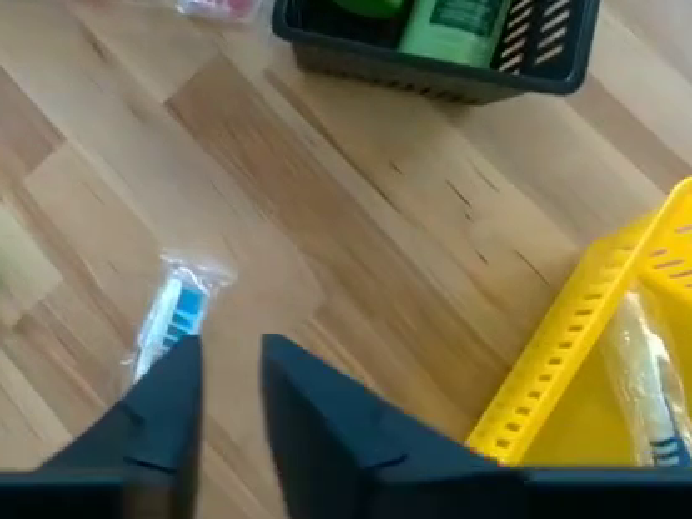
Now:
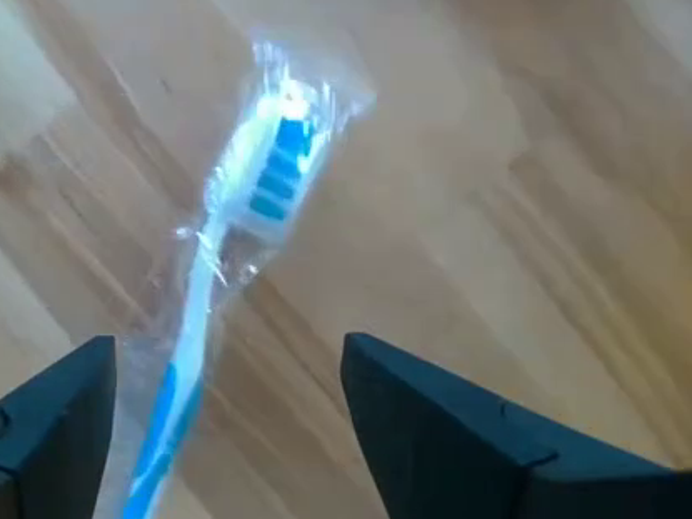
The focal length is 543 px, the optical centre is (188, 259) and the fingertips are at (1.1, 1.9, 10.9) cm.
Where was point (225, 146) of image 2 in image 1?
[150, 309]
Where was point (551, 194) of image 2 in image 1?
[339, 326]
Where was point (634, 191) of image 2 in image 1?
[385, 323]
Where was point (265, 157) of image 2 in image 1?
[172, 315]
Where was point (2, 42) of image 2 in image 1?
[18, 247]
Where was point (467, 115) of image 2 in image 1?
[289, 285]
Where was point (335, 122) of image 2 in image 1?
[212, 293]
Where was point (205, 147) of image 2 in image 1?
[140, 309]
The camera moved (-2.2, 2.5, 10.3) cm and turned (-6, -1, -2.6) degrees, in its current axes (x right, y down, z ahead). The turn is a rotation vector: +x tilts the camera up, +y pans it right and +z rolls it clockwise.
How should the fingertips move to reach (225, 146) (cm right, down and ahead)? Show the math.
Same point in image 1: (150, 309)
Lens distortion: small
With the camera's turn undone = (150, 309) rotated by (6, 1, 2.6) degrees = (159, 250)
Parallax in y = 250 − 146 = 104 px
Pixels from centre = 250 − 259 = -9 px
Depth = (focal length × move down − pixels from centre × move ahead) ÷ parallax = (543 × 2.5 − (-9) × 10.3) ÷ 104 = (1357.5 − (-92.7)) ÷ 104 = 1450.2 ÷ 104 = 13.9 cm
Right of the camera = (x − centre x) × depth ÷ focal length = (225 − 188) × 13.9 ÷ 543 = 0.9 cm
Down from the camera = (y − centre y) × depth ÷ focal length = (146 − 259) × 13.9 ÷ 543 = -2.9 cm
Offset = (right, down, depth) − fingertips = (0.9, -2.9, 13.9) − (1.1, 1.9, 10.9) = (-0.2, -4.8, 3.0) cm
Would the fingertips close on that exact spot? no
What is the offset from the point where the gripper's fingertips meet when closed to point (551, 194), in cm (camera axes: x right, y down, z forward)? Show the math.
Same point in image 1: (339, 326)
Lens distortion: small
With the camera's turn undone = (339, 326) rotated by (6, 1, 2.6) degrees = (346, 276)
Parallax in x = 346 − 551 = -205 px
Pixels from centre = 346 − 188 = 158 px
Depth = (focal length × move right − pixels from centre × move ahead) ÷ parallax = (543 × (-2.2) − 158 × 10.3) ÷ (-205) = (-1194.6 − 1627.4) ÷ (-205) = -2822 ÷ (-205) = 13.8 cm
Right of the camera = (x − centre x) × depth ÷ focal length = (551 − 188) × 13.8 ÷ 543 = 9.2 cm
Down from the camera = (y − centre y) × depth ÷ focal length = (194 − 259) × 13.8 ÷ 543 = -1.7 cm
Offset = (right, down, depth) − fingertips = (9.2, -1.7, 13.8) − (1.1, 1.9, 10.9) = (8.1, -3.6, 2.9) cm
Would the fingertips close on that exact spot? no
